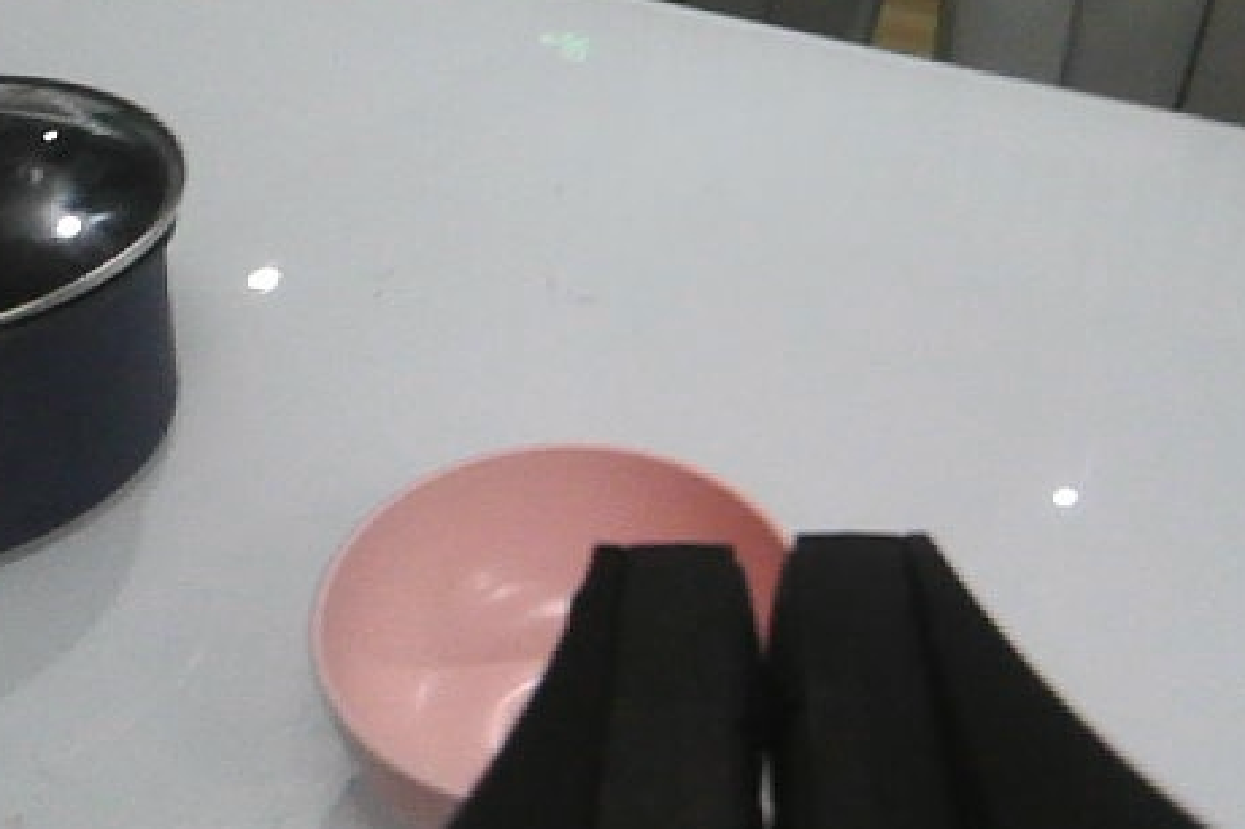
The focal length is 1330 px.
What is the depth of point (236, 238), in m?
0.617
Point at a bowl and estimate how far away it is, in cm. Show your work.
Location: (444, 603)
Endpoints: (331, 703), (716, 483)
Size in the image = sqrt((716 - 331)^2 + (703 - 483)^2) = 443 px
Actual size: about 12.6 cm
Depth = focal length * actual size / size in the image = 1330 * 12.6 / 443 = 37.8 cm
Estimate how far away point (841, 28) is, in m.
1.310
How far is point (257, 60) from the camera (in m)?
0.797
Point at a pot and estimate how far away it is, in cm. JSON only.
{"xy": [28, 193], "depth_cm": 44.3}
